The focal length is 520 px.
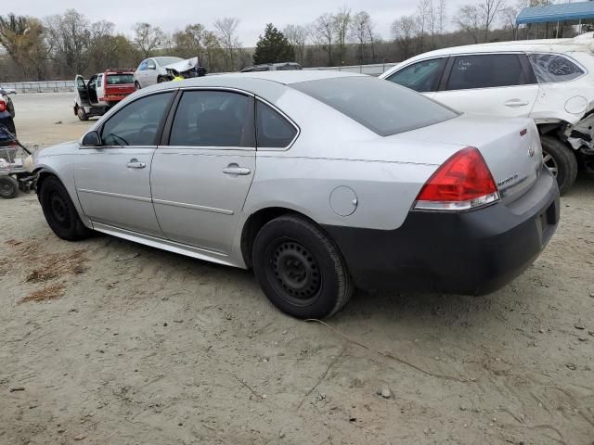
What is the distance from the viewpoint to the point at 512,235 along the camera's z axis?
271 cm

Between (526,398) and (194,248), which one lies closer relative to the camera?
(526,398)

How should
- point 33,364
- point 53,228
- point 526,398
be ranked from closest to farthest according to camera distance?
1. point 526,398
2. point 33,364
3. point 53,228

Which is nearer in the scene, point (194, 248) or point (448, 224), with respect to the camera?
point (448, 224)

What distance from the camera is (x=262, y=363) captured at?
3004 millimetres

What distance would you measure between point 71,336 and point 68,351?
203 mm

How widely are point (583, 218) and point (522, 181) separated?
8.54 feet

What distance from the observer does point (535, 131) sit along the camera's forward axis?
3.42 meters

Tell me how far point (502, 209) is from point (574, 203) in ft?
11.5

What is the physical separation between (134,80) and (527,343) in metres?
21.4

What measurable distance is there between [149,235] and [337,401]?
2.32 meters

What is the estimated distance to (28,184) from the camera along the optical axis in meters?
7.51

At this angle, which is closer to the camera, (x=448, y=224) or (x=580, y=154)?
(x=448, y=224)

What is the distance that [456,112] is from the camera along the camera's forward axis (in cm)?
383

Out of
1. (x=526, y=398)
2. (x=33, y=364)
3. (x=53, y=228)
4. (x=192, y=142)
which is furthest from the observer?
(x=53, y=228)

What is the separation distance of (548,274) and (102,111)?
2090 centimetres

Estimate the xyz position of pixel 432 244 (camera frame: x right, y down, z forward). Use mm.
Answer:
(699, 113, 2686)

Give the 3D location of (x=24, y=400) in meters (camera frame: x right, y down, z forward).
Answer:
(-1.48, 0.97, 2.81)

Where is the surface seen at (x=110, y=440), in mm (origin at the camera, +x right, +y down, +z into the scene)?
(-887, 1042, 2473)

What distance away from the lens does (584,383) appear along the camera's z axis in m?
2.66

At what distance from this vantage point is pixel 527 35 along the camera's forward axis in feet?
122

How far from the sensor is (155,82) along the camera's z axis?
68.6ft

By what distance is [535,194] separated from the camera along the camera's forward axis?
10.3ft
